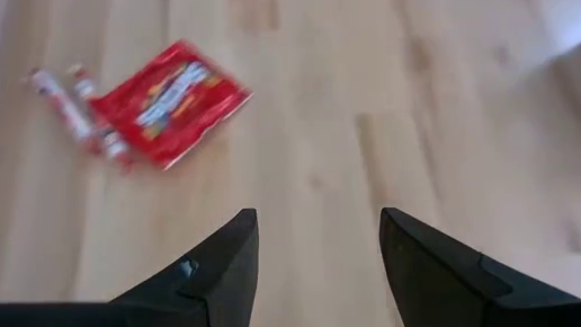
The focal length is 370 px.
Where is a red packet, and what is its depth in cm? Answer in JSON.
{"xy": [179, 95], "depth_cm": 24.8}
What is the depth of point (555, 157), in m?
0.253
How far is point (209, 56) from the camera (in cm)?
27.1
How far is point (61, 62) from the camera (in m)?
0.262
